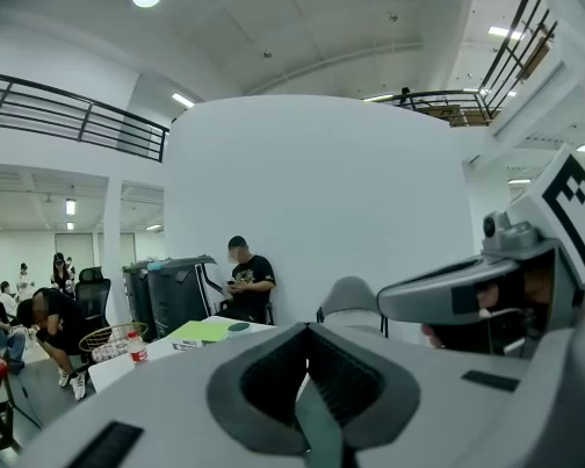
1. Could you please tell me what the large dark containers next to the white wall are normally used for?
They look like wheeled bins, which are normally used for holding rubbish.
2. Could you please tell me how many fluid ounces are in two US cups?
There are 16 US fluid ounces in two US cups.
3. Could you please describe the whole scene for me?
This is a wide, distorted view of a large indoor space with white walls, a high ceiling and railings on an upper level. A person in dark clothes sits against a big white wall, near some dark bins and an empty chair, while other people are gathered on the left. Grey gripper parts fill much of the foreground, with a white table just beyond them.
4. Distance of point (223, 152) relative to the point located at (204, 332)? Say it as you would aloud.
two hundred twelve centimetres
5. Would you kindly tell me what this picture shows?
It shows a gripper's view of a bright indoor hall, with a white table, a seated person in front of a large white wall, and more people off to the left.
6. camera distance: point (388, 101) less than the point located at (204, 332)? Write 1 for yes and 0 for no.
0
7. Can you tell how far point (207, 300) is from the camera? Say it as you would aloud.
one hundred sixty-one centimetres
